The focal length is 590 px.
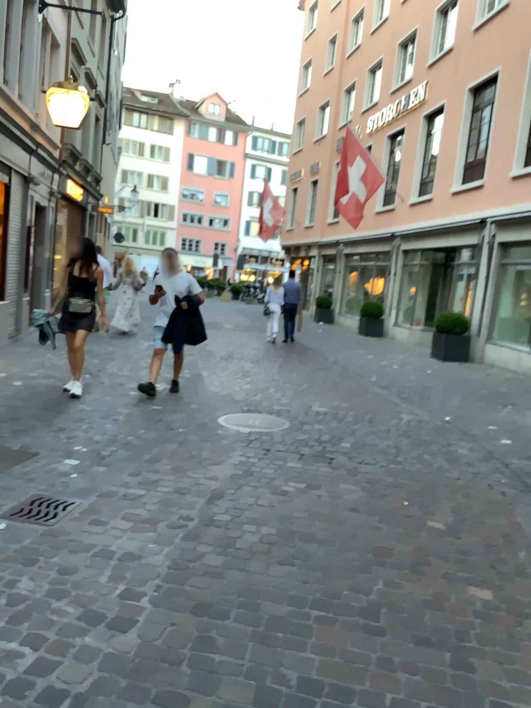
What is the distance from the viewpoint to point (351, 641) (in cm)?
228

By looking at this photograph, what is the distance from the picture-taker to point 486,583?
2.90 m

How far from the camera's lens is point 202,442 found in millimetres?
4895

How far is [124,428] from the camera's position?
4992mm

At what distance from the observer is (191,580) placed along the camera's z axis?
8.56 feet

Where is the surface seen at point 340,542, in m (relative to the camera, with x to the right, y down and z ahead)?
(0.40, 1.05, 3.17)

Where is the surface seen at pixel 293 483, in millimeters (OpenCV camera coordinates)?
(197, 946, 4074)

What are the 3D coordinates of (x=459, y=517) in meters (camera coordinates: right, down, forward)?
(1.22, 1.08, 3.73)

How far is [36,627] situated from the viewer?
2.17 m

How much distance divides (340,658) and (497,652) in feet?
2.18

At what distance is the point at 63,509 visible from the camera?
3279mm

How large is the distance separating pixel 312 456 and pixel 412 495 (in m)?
1.02

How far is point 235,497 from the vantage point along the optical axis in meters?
3.69

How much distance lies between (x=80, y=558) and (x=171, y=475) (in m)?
1.30

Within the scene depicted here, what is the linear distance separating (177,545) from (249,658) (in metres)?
0.92

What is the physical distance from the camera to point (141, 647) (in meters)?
2.12
